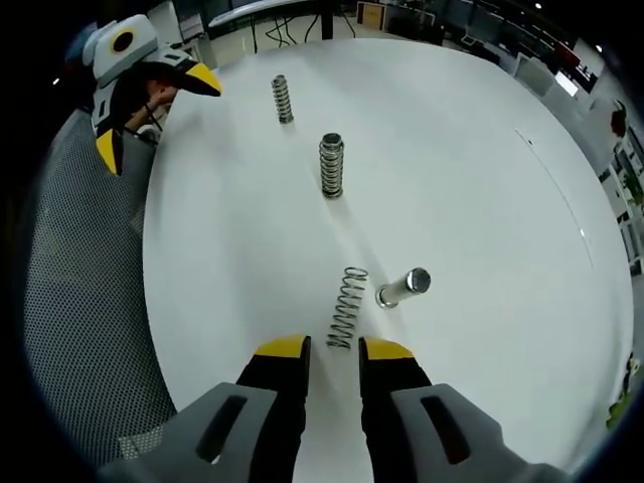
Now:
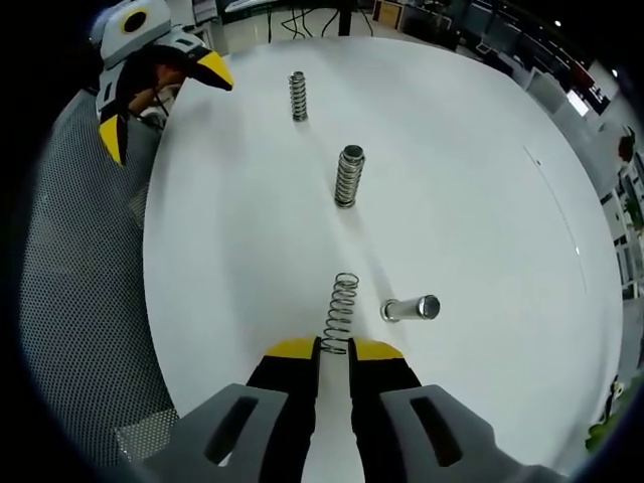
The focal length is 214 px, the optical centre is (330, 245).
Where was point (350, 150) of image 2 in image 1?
[329, 138]
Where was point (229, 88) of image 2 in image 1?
[218, 94]
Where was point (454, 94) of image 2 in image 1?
[438, 85]
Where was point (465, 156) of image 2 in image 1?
[452, 142]
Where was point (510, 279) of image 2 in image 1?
[510, 258]
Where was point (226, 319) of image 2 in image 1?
[223, 315]
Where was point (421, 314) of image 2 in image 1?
[410, 289]
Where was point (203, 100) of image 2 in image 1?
[195, 111]
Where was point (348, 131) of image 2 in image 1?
[334, 127]
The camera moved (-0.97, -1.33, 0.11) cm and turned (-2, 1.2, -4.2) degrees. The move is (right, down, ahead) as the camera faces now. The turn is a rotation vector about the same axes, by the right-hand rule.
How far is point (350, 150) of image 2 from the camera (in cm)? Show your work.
Same point in image 1: (329, 138)
Lens distortion: too large to triangulate
Estimated depth: about 11.6 cm
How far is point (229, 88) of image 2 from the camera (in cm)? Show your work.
Same point in image 1: (218, 94)
Lens distortion: too large to triangulate
Estimated depth: about 13.7 cm
